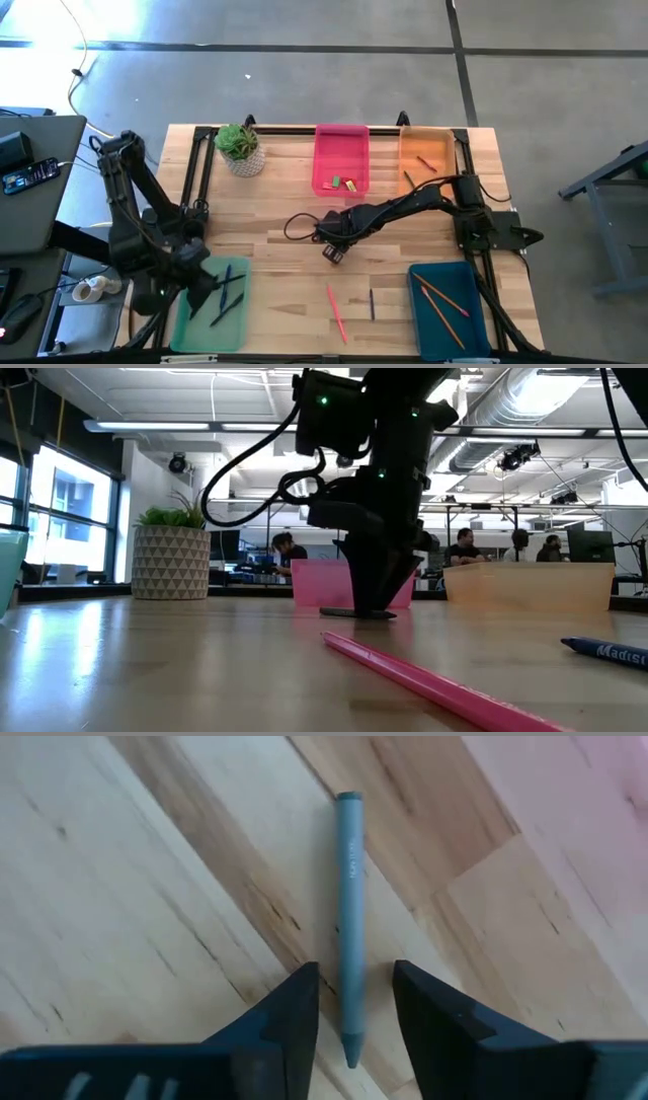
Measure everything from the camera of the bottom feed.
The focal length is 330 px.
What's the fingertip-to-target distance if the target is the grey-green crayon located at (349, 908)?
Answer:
about 1.0 inches
